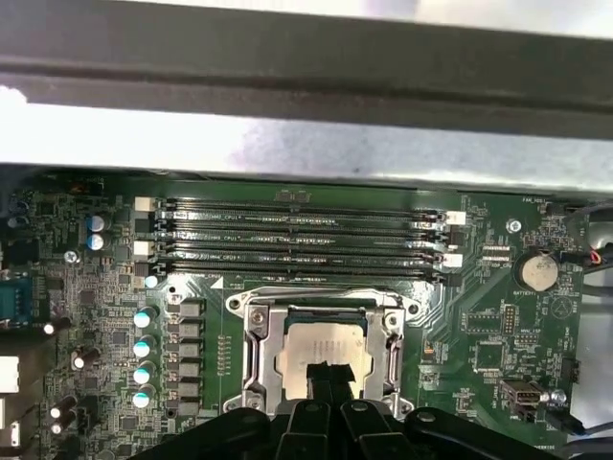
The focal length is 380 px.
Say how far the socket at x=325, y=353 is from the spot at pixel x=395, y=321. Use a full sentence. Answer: In the real scene, the socket at x=325, y=353 and the spot at pixel x=395, y=321 are separated by 4.0 cm, point to point.
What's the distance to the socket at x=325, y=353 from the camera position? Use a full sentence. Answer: From the lens, the socket at x=325, y=353 is about 19.4 cm away.
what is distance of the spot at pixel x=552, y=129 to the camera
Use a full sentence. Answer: The distance from the camera to the spot at pixel x=552, y=129 is 4.7 cm.
